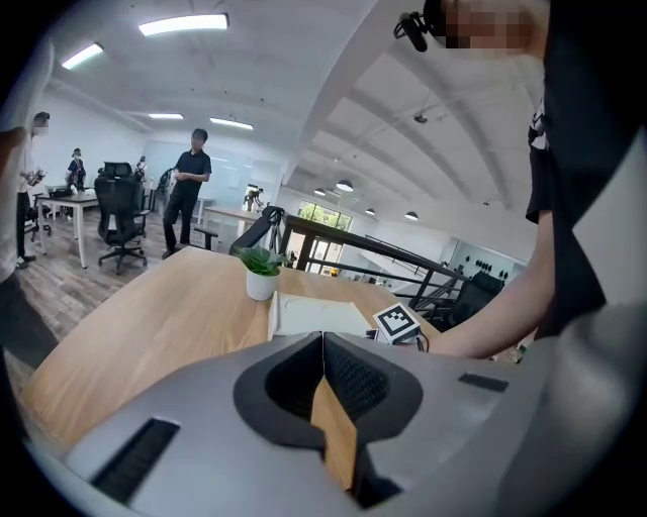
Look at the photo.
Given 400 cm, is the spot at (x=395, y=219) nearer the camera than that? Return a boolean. False
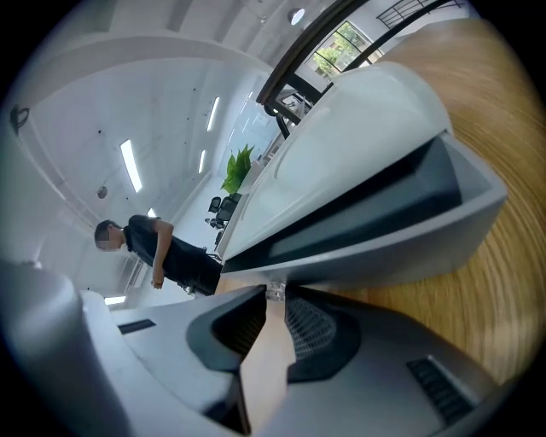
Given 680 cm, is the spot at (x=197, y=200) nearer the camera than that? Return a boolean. True
